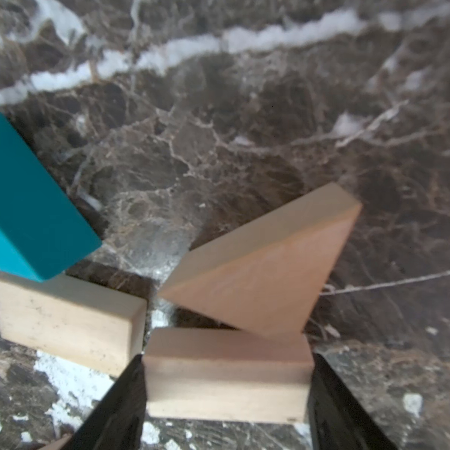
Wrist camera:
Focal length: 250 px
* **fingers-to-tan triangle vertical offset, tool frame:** Up 1.9 inches.
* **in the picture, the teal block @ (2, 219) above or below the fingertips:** Above.
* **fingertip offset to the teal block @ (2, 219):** Left 2.6 inches, up 2.2 inches, forward 0.2 inches.
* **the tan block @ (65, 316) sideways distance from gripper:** Left 2.6 inches.
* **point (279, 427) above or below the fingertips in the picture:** Below.
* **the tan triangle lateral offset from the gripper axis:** Right 0.2 inches.
